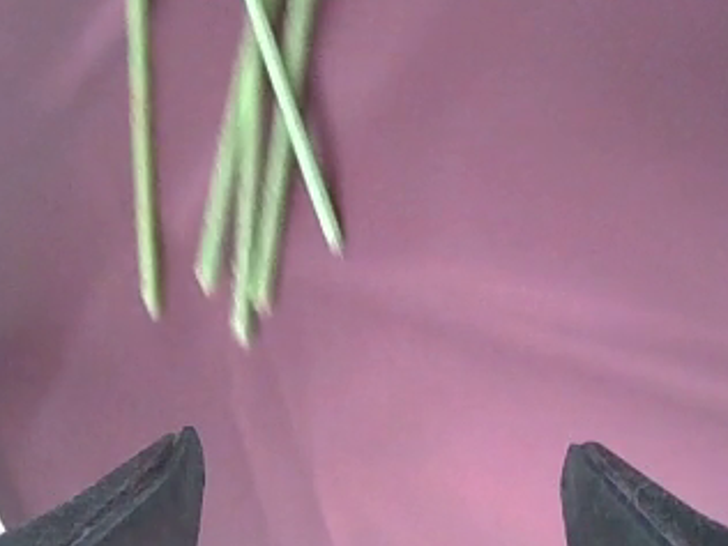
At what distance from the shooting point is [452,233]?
0.901 feet

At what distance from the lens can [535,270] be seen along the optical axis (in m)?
0.262

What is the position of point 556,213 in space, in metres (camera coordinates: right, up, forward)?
(0.055, 0.017, 0.257)

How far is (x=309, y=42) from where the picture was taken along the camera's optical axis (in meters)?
0.296

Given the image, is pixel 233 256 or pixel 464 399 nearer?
pixel 464 399

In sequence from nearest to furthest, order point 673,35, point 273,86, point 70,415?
point 673,35 → point 273,86 → point 70,415

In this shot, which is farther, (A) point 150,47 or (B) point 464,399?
(A) point 150,47

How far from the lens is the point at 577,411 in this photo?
0.845 ft

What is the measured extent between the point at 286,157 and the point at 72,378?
0.138 m

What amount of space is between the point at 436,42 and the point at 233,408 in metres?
0.144

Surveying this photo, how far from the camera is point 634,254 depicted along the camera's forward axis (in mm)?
247

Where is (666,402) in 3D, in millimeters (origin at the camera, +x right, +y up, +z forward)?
(83, -35, 244)

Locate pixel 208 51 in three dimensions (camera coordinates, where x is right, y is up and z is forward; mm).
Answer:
(-53, 75, 318)

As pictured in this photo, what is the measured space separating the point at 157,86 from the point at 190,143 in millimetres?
25

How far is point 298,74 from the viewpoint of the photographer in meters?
0.299

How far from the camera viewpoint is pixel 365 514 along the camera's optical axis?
298 millimetres

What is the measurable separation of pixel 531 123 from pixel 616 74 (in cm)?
2.7

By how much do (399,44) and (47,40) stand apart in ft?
0.511

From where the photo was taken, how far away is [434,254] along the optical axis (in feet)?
0.913

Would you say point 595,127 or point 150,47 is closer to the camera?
point 595,127

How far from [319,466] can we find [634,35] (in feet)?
0.551

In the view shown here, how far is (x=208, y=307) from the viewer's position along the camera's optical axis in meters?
0.327

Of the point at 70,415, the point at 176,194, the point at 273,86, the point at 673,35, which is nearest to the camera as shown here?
the point at 673,35
